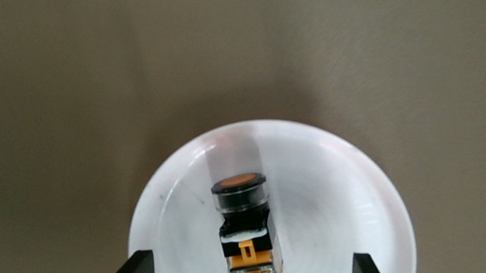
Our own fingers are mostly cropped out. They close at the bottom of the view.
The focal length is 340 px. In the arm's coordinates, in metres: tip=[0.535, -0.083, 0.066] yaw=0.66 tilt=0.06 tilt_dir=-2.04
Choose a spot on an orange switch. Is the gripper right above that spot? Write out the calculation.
Orange switch: pixel (243, 228)
Spot straight below the gripper: (260, 241)
Gap right in the picture ≈ -0.009 m
Gap up in the picture ≈ 0.007 m
Picture right, in the arm's axes = (cos(yaw), sin(yaw)) = (cos(0.66), sin(0.66)) = (0.790, 0.613)
Picture up, in the arm's axes = (-sin(yaw), cos(yaw)) = (-0.613, 0.790)
Move = gap right · picture right + gap up · picture up = -0.009 · (0.790, 0.613) + 0.007 · (-0.613, 0.790) = (-0.011, 0.000) m
Target = tip + move = (0.535, -0.083) + (-0.011, 0.000) = (0.524, -0.083) m
Length of the move = √((-0.011)² + 0.000²) = 0.011 m
Lined up (within 0.02 m)? 0.011 < 0.02, so yes
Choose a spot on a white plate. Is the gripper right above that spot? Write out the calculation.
White plate: pixel (346, 207)
Spot straight below the gripper: (260, 241)
Gap right in the picture ≈ 0.053 m
Gap up in the picture ≈ 0.006 m
Picture right, in the arm's axes = (cos(yaw), sin(yaw)) = (cos(0.66), sin(0.66)) = (0.790, 0.613)
Picture up, in the arm's axes = (-sin(yaw), cos(yaw)) = (-0.613, 0.790)
Move = gap right · picture right + gap up · picture up = 0.053 · (0.790, 0.613) + 0.006 · (-0.613, 0.790) = (0.038, 0.037) m
Target = tip + move = (0.535, -0.083) + (0.038, 0.037) = (0.573, -0.046) m
Length of the move = √(0.038² + 0.037²) = 0.053 m
Lined up (within 0.02 m)? 0.053 ≥ 0.02, so no
